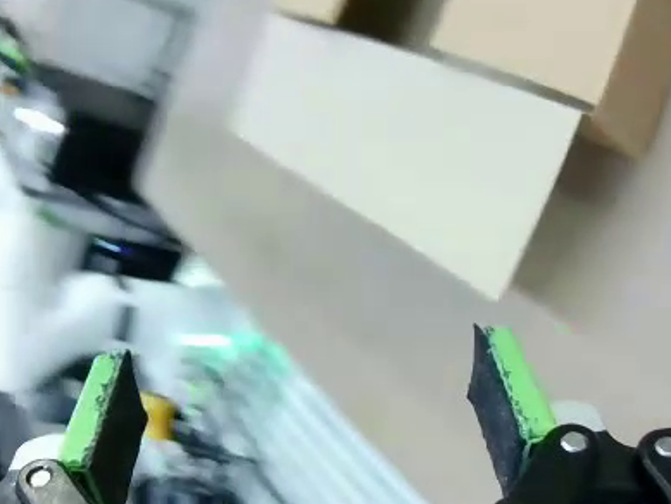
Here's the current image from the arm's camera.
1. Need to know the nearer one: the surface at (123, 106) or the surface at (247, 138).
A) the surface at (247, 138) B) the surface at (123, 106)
A) the surface at (247, 138)
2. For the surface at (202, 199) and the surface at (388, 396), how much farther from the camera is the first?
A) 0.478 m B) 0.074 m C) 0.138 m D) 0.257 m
D) 0.257 m
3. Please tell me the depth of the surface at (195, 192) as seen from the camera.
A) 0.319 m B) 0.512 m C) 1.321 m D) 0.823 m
D) 0.823 m
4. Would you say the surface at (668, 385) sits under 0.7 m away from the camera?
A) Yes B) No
A) Yes
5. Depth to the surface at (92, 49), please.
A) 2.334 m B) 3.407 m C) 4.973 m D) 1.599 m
B) 3.407 m
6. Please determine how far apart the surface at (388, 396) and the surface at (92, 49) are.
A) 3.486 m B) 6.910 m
A) 3.486 m
